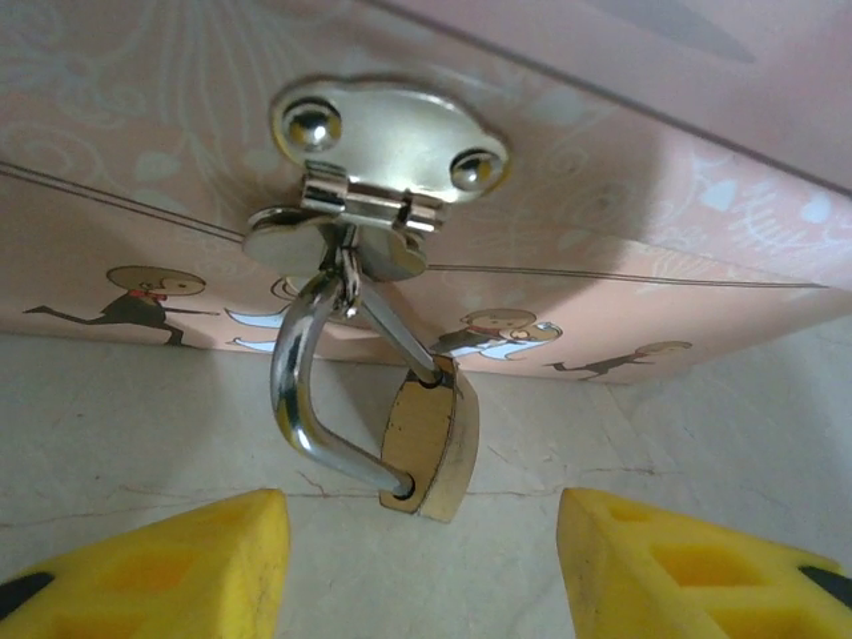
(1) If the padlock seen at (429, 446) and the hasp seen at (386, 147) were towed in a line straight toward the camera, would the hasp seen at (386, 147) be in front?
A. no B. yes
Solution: B
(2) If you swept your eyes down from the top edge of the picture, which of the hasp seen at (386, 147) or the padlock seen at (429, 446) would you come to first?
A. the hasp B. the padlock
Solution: A
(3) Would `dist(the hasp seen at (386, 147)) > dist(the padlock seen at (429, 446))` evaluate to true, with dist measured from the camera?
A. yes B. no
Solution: B
